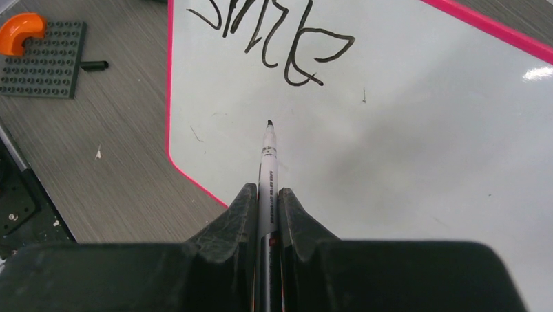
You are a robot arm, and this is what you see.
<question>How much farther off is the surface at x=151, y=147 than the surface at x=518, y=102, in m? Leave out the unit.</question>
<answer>0.270</answer>
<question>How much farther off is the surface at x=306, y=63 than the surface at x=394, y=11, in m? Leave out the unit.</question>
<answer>0.045</answer>
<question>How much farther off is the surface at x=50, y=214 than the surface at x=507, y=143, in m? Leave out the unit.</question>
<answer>0.260</answer>
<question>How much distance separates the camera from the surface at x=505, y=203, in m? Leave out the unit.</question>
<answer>0.196</answer>
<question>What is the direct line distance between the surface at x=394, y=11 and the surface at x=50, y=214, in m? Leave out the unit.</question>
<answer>0.514</answer>
